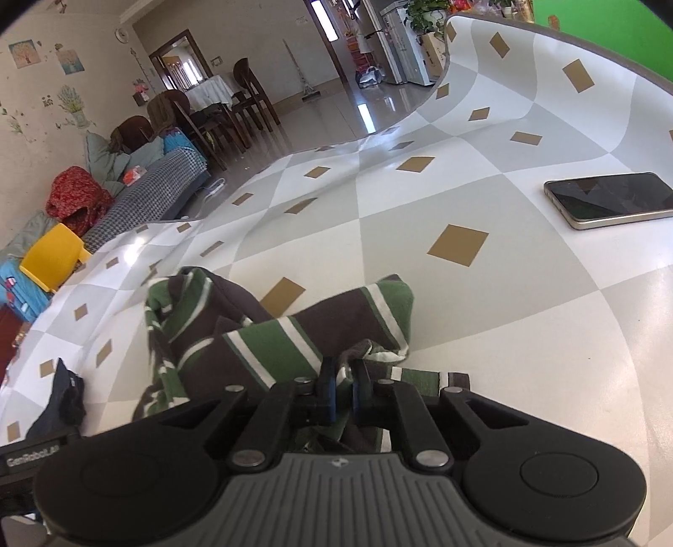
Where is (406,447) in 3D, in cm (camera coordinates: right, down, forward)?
(1.5, 3.3, 6.1)

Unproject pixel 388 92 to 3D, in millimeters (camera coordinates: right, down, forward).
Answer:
(452, -1827, 2419)

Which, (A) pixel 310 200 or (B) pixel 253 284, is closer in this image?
(B) pixel 253 284

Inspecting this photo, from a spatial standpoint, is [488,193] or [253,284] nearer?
[488,193]

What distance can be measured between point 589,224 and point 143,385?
0.47 m

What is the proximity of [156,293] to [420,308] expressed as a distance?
0.20m

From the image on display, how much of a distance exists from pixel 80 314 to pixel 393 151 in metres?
0.85

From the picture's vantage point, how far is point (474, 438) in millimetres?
61

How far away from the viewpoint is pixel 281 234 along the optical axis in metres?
0.39

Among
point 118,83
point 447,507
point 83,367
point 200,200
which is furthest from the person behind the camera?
point 118,83

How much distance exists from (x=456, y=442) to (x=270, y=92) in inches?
195.14

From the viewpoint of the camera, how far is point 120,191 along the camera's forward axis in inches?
62.05

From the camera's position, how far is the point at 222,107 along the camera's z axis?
7.135 ft

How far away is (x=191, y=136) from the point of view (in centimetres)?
198.9

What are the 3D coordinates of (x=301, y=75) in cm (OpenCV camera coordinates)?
(-55.5, -320.8, 381.0)

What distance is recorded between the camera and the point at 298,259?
340mm

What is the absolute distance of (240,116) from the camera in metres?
2.60

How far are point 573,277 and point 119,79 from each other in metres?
3.72

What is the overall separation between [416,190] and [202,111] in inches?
99.24

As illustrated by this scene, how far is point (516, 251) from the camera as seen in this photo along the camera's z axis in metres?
0.22

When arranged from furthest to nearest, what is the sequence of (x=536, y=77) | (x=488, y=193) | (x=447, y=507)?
(x=536, y=77) → (x=488, y=193) → (x=447, y=507)

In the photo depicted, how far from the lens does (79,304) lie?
2.070 ft

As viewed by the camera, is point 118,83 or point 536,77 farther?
point 118,83
